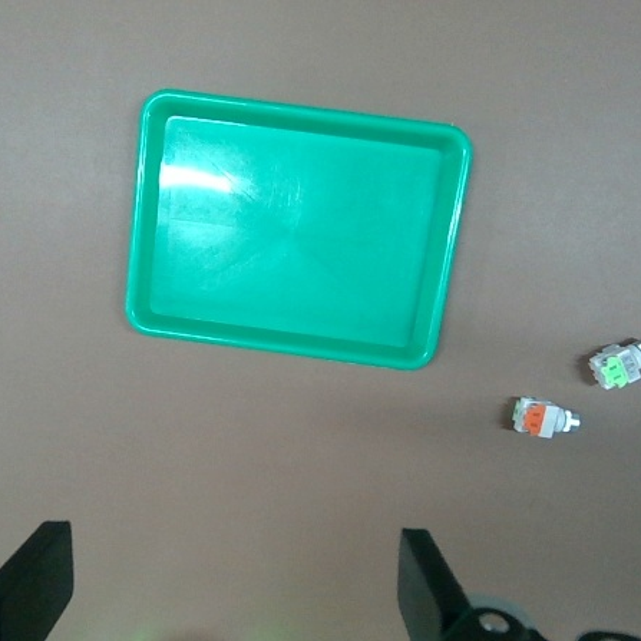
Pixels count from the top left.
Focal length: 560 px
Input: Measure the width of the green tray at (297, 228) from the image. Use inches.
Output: 13.1
